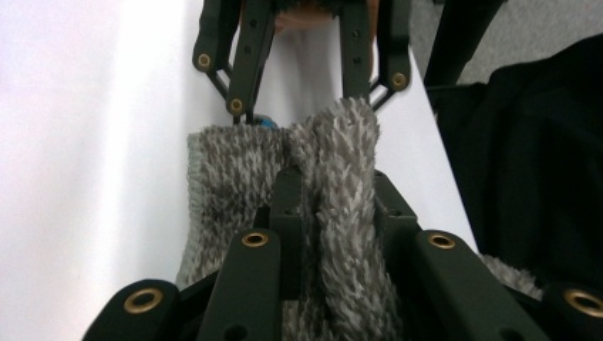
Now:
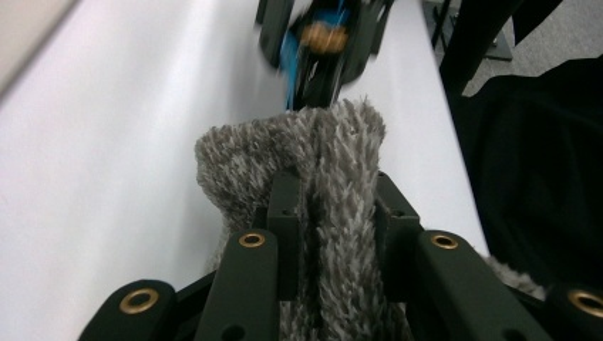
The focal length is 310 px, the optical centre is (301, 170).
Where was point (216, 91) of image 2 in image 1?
[165, 218]
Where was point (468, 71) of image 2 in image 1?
[465, 53]
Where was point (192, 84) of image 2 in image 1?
[133, 214]
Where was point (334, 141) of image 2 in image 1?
moved
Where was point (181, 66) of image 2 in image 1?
[115, 188]
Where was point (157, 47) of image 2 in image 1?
[81, 166]
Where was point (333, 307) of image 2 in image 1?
moved
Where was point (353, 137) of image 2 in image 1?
moved
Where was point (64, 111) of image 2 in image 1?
out of view
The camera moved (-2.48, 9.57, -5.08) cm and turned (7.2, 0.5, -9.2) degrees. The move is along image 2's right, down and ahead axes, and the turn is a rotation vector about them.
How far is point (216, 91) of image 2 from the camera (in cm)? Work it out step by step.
In image 1: (165, 218)
Lens distortion: small
With the camera's turn undone = (165, 218) rotated by (-7.2, -0.5, 9.2) degrees = (149, 235)
Parallax in y = 235 − 91 = 144 px
Pixels from centre = 235 − 170 = 65 px
Depth = (focal length × move down − pixels from centre × move ahead) / parallax = (310 × 9.57 − 65 × (-5.08)) / 144 = (2966.7 − (-330.2)) / 144 = 3296.9 / 144 = 22.9 cm
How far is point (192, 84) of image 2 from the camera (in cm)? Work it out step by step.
In image 1: (133, 214)
Lens distortion: small
With the camera's turn undone = (133, 214) rotated by (-7.2, -0.5, 9.2) degrees = (118, 226)
Parallax in y = 226 − 84 = 142 px
Pixels from centre = 226 − 170 = 56 px
Depth = (focal length × move down − pixels from centre × move ahead) / parallax = (310 × 9.57 − 56 × (-5.08)) / 142 = (2966.7 − (-284.48)) / 142 = 3251.18 / 142 = 22.9 cm
